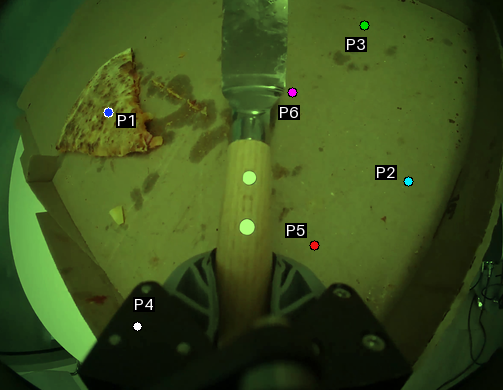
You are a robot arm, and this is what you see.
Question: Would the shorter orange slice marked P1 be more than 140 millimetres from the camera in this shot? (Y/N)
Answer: Y.

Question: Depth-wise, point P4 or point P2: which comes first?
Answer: Point P4.

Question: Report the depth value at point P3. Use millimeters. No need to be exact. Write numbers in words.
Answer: One hundred sixty-three millimetres.

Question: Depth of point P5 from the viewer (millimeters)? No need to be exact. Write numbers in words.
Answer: One hundred thirty-six millimetres.

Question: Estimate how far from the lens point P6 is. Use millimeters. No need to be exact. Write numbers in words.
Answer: One hundred sixty-eight millimetres.

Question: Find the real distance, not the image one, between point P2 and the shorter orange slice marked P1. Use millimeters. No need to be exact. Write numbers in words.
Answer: Three hundred seven millimetres.

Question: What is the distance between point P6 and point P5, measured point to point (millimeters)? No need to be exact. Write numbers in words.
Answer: One hundred twenty-three millimetres.

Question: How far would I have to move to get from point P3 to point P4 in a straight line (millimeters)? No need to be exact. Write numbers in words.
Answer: Two hundred sixty-four millimetres.

